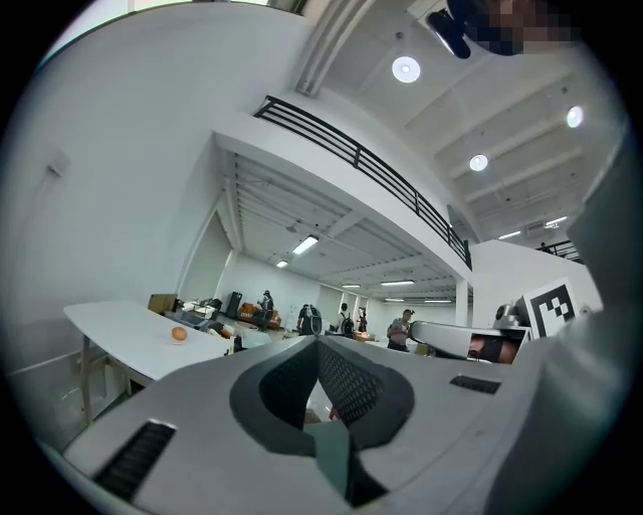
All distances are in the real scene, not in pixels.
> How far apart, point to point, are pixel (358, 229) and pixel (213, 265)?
3.93m
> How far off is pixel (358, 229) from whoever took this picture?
2.79m
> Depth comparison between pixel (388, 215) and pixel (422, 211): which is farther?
Pixel (422, 211)
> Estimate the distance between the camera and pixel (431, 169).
3.42m
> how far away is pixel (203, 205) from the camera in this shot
1.69m
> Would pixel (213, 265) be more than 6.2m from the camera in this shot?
No
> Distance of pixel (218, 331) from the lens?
2.68m
